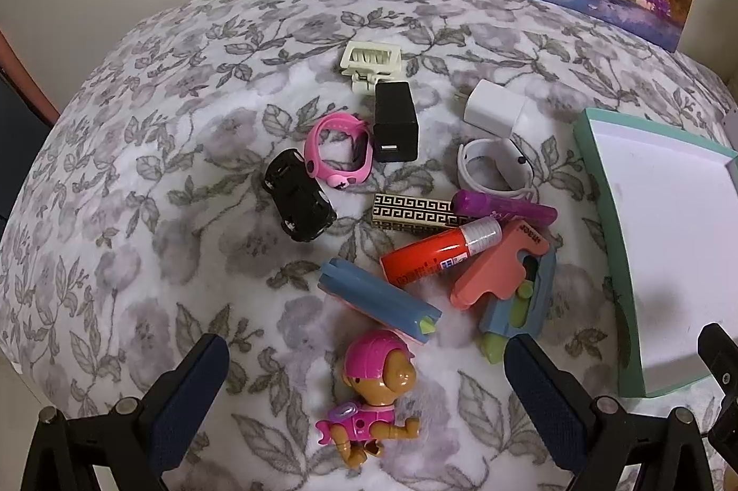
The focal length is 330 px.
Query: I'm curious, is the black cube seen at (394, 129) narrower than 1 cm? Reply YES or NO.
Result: NO.
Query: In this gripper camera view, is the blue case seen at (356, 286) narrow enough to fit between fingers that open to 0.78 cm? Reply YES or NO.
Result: NO.
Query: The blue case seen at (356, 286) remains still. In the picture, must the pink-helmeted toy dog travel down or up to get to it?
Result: Up.
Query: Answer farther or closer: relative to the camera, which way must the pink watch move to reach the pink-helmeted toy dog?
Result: Closer.
